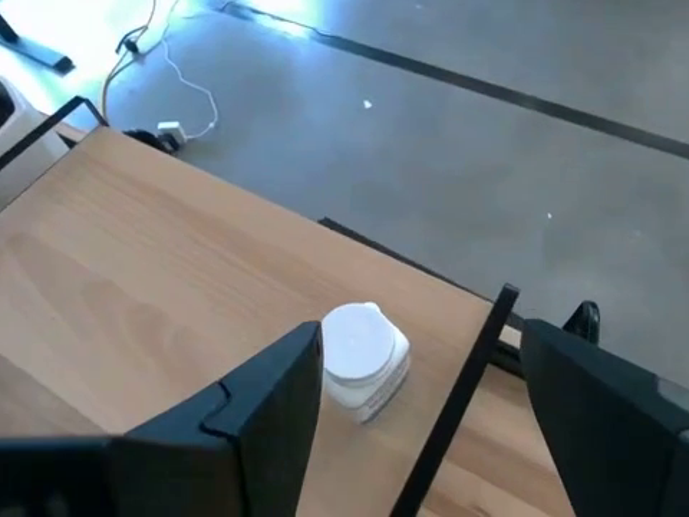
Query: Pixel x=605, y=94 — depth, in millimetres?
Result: Somewhere near 1744 mm.
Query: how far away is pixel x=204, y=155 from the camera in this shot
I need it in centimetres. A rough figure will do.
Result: 181 cm.
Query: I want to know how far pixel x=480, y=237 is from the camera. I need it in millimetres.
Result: I'd say 1487 mm.
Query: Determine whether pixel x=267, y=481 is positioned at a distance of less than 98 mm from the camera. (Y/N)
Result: Y
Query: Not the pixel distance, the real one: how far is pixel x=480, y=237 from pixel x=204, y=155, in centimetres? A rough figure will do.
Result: I'd say 107 cm.
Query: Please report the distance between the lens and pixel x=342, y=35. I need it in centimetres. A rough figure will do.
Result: I'd say 208 cm.
